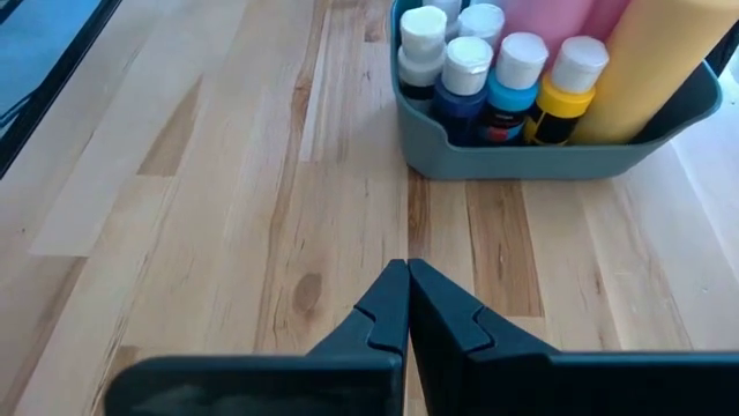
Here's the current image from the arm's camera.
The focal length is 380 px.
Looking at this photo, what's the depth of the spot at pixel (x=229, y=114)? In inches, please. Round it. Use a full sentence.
Seen from the camera, the spot at pixel (x=229, y=114) lies at a depth of 13 in.
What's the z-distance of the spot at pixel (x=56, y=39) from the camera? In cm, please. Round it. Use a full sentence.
Measured from the camera, the spot at pixel (x=56, y=39) is 37 cm away.
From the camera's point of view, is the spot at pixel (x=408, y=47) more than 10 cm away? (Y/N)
Y
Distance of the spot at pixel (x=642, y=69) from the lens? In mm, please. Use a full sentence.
Along the camera's viewing axis, the spot at pixel (x=642, y=69) is 209 mm out.
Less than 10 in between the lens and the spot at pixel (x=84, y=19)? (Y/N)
N
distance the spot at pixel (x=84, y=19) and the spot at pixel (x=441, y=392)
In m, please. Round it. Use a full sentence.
The straight-line distance between the spot at pixel (x=84, y=19) and the spot at pixel (x=441, y=392) is 0.51 m.
